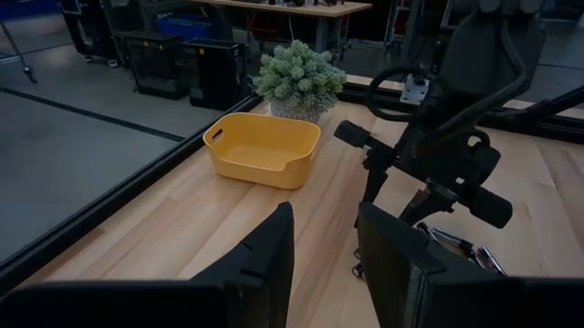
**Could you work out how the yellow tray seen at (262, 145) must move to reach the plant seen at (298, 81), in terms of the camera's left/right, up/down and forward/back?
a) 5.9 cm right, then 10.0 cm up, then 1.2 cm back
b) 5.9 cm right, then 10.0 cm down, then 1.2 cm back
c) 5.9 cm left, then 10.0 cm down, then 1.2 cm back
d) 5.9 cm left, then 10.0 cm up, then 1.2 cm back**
a)

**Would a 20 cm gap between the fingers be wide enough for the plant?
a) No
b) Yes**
b)

